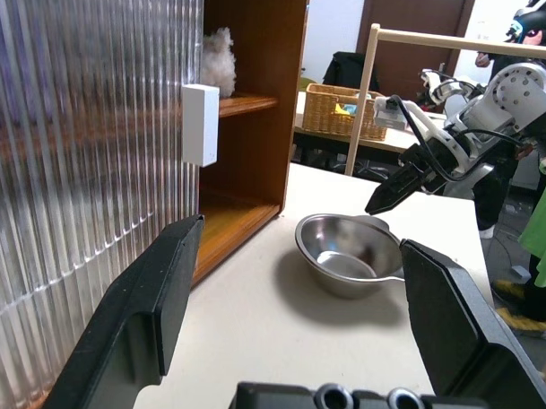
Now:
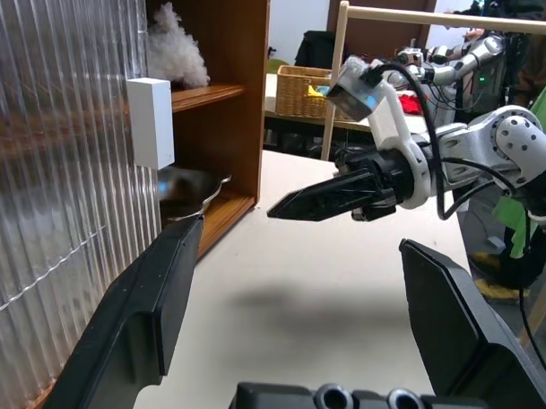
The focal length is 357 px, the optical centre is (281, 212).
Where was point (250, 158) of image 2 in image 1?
[278, 168]
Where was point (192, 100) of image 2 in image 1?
[230, 108]
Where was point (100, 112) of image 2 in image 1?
[159, 112]
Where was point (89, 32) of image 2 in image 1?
[157, 43]
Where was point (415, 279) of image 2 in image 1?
on the gripper
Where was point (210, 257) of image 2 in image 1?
[236, 258]
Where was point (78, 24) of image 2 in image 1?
[149, 36]
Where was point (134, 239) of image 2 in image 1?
hidden
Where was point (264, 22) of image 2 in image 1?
[300, 41]
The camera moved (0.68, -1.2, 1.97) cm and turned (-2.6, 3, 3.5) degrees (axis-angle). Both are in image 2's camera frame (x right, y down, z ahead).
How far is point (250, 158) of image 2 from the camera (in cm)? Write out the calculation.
Match in image 1: (278, 168)
Lens distortion: small
Corrected for the turn = (278, 168) rotated by (2.6, -3, -3.5) degrees = (256, 152)
Parallax in x = 256 − 250 = 6 px, too small to triangulate
Estimated depth ≈ 46.5 cm
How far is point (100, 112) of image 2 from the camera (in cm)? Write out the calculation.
Match in image 1: (159, 112)
Lens distortion: small
Corrected for the turn = (159, 112) rotated by (2.6, -3, -3.5) degrees = (129, 101)
Parallax in x = 129 − 100 = 29 px
Pixels from centre = 129 − 281 = -152 px
Depth = (focal length × move right − pixels from centre × move ahead) ÷ parallax = (357 × 0.68 − (-152) × 1.97) ÷ 29 = (242.76 − (-299.44)) ÷ 29 = 542.2 ÷ 29 = 18.7 cm
